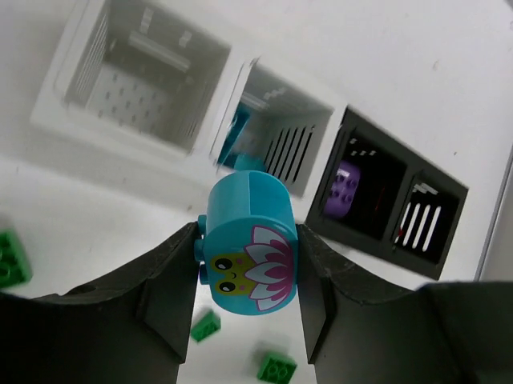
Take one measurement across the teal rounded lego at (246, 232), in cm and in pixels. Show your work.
Real size ≈ 6.8 cm
Edges: (246, 170), (246, 315)
Size in the image = 315 − 170 = 145 px
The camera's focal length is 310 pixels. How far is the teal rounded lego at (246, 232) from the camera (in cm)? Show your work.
Depth = focal length × real size ÷ size in the image = 310 × 6.8 ÷ 145 = 14.5 cm
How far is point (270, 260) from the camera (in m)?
0.132
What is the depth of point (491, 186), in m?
0.583
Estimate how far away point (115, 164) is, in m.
0.298
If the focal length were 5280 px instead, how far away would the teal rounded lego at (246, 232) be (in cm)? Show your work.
Depth = focal length × real size ÷ size in the image = 5280 × 6.8 ÷ 145 = 247.6 cm
